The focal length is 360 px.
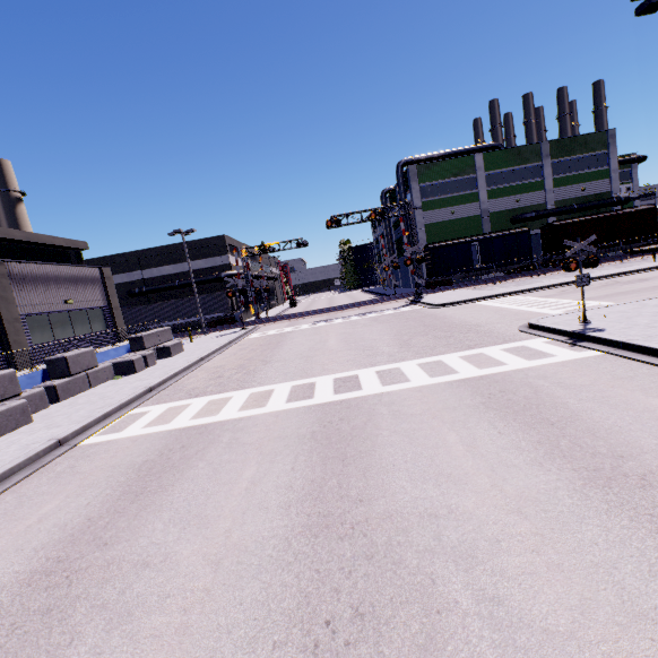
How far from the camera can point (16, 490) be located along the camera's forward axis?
7758mm

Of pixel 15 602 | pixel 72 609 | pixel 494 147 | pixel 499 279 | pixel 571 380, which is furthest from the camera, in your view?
pixel 494 147

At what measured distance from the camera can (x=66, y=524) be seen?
6026 mm

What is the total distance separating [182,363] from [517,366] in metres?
16.5

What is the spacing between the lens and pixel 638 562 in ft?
11.2

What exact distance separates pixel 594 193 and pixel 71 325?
2156 inches

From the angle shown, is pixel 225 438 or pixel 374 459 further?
pixel 225 438

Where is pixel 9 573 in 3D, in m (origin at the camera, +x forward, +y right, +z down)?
(5.01, -4.38, 3.36)

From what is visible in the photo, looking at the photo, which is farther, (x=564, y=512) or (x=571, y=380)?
(x=571, y=380)

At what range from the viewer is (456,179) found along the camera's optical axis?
43677 millimetres

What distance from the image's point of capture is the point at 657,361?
322 inches

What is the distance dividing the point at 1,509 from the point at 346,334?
16620mm

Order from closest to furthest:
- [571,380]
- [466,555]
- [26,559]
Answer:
[466,555]
[26,559]
[571,380]

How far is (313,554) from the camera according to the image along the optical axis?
4298 mm

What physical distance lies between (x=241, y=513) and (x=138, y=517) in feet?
5.96

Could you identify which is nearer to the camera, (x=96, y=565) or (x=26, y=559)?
(x=96, y=565)

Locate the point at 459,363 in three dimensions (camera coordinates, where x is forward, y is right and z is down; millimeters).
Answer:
(11158, 4066, 1075)

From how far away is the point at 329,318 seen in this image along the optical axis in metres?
33.3

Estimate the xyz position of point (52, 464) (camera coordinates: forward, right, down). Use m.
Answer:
(8.90, -6.73, 3.30)

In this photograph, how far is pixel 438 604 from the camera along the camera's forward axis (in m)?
3.37

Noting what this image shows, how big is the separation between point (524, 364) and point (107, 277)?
81.4ft

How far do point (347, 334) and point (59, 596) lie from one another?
58.7 ft

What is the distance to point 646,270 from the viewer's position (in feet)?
83.9
